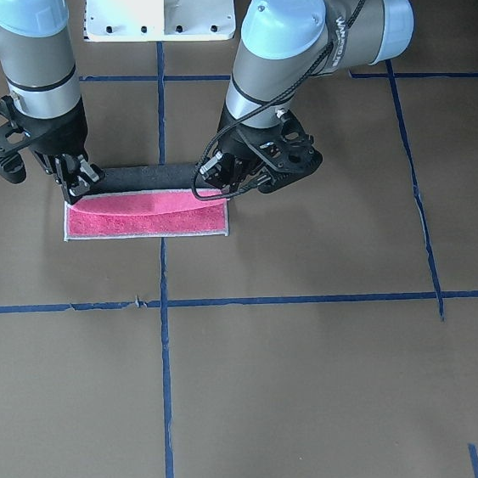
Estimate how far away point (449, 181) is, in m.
0.934
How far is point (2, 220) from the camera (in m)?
0.878
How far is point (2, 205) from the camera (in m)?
0.886
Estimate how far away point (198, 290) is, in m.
0.840
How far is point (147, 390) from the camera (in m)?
0.784
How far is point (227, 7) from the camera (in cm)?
105.3
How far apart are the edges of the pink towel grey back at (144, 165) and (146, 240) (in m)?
0.118
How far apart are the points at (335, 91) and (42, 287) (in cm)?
58.3
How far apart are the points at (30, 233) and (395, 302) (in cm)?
54.3
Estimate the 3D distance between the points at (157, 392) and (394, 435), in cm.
31.8
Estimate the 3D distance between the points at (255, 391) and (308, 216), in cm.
28.0
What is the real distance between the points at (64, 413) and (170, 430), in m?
0.140
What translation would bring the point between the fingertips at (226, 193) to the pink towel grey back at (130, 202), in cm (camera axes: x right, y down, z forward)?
-14.2, 1.3, 1.2
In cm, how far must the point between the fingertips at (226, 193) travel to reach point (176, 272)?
13.7
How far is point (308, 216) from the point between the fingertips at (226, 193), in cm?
13.9
